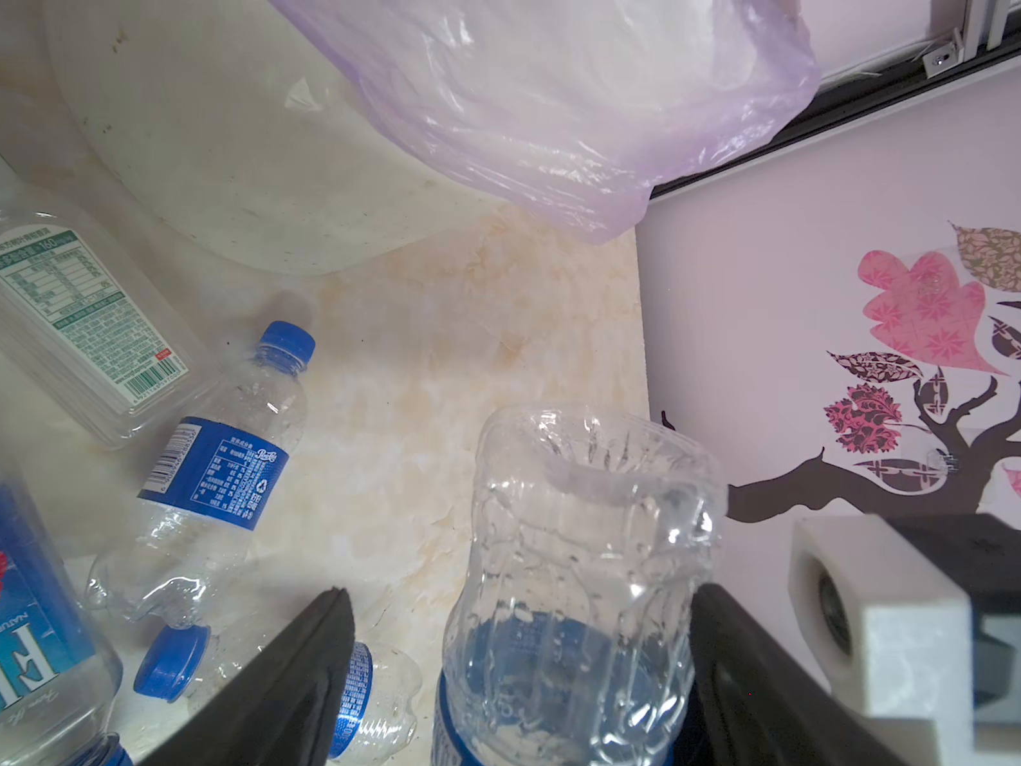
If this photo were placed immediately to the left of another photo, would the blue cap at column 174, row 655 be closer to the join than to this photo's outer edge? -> no
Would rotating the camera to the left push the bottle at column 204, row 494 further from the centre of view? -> no
